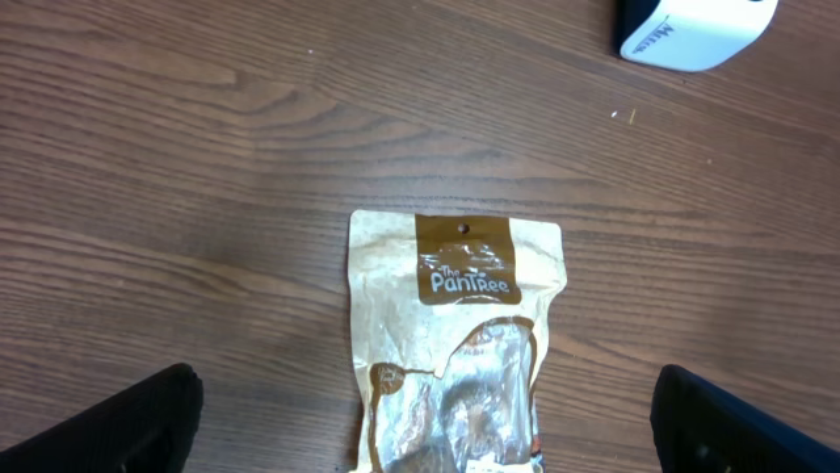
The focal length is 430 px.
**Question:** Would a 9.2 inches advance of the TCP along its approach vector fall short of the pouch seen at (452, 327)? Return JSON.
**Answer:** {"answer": false}

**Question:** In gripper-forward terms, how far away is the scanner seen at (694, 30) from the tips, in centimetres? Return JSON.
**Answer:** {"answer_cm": 26.1}

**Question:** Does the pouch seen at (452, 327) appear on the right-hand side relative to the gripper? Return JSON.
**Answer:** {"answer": true}

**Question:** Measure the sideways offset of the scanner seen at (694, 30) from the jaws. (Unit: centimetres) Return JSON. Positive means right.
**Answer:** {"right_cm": 19.3}

